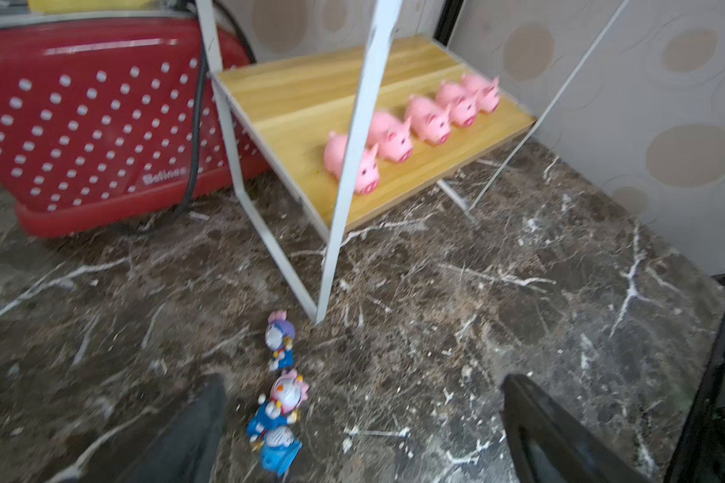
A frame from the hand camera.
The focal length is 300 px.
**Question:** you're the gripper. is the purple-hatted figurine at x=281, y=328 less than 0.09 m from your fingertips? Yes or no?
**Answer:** No.

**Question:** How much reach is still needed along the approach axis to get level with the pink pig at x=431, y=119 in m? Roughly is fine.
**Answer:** 0.21

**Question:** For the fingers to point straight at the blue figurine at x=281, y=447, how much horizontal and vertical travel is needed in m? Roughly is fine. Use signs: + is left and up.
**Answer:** (0.07, -0.17)

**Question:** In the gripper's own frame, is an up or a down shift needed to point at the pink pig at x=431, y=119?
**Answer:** up

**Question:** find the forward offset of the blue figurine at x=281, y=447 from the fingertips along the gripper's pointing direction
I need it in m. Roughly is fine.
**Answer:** 0.07

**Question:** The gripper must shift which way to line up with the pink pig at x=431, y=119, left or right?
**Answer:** right

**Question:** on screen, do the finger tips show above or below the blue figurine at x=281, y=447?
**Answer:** Above.

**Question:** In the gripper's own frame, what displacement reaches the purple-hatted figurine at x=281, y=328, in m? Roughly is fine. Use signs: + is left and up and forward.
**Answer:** (0.08, -0.13, 0.15)

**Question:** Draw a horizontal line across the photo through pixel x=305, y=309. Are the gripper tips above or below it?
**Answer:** Below.

